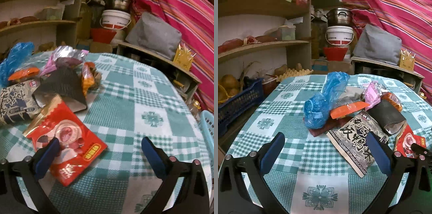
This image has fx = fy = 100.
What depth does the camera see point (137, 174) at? 10.1 centimetres
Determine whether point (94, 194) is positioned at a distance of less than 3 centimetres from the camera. no
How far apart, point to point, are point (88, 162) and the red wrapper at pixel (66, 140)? 3.5 centimetres
